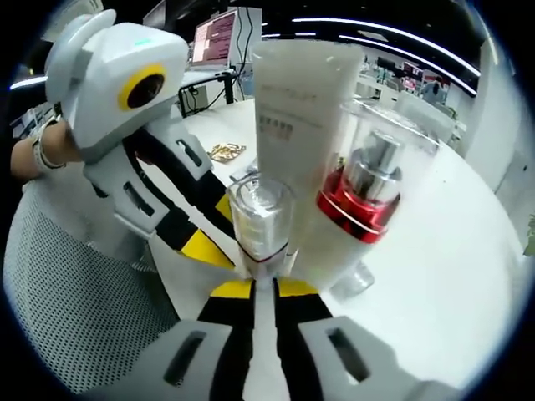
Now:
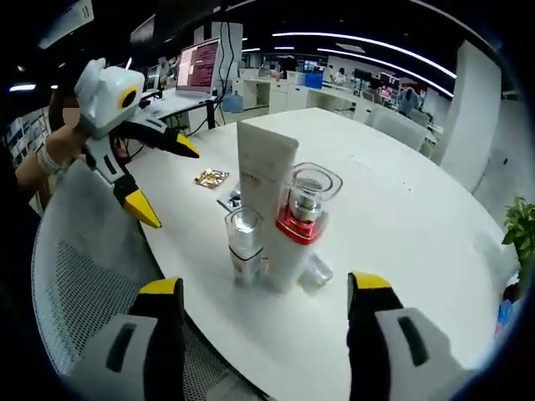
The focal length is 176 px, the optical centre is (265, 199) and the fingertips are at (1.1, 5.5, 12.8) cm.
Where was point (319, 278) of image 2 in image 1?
[357, 283]
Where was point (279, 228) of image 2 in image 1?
[322, 209]
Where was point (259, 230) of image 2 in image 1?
[286, 214]
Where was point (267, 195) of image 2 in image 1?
[305, 150]
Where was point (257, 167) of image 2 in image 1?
[289, 105]
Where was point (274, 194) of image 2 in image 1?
[317, 149]
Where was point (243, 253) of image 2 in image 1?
[257, 251]
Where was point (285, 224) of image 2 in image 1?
[334, 201]
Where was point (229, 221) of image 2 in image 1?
[235, 195]
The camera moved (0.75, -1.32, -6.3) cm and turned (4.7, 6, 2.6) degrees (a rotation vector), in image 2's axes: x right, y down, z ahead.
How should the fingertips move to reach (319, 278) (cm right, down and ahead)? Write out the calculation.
In image 1: (357, 283)
Lens distortion: too large to triangulate
Estimated depth: about 20.4 cm
Right of the camera: about 7.0 cm
Down from the camera: about 10.1 cm
From the fingertips = (right, down, depth) - fingertips = (7.0, 10.1, 20.4) - (1.1, 5.5, 12.8) = (5.9, 4.6, 7.6) cm
Between the fingers? no
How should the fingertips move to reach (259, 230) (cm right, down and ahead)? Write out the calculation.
In image 1: (286, 214)
Lens distortion: small
Corrected for the turn = (286, 214) rotated by (-4.7, -6, -2.6) degrees = (269, 228)
Shift in x = 269 - 259 = 10 px
Pixels from centre = 269 - 265 = 4 px
Depth = (focal length * move right - pixels from centre * move ahead) / shift = (176 * 0.75 - 4 * (-6.3)) / 10 = (132 - (-25.2)) / 10 = 157.2 / 10 = 15.7 cm
Right of the camera = (x - centre x) * depth / focal length = (259 - 265) * 15.7 / 176 = -0.5 cm
Down from the camera = (y - centre y) * depth / focal length = (230 - 199) * 15.7 / 176 = 2.8 cm
From the fingertips = (right, down, depth) - fingertips = (-0.5, 2.8, 15.7) - (1.1, 5.5, 12.8) = (-1.6, -2.7, 2.9) cm
Between the fingers? no
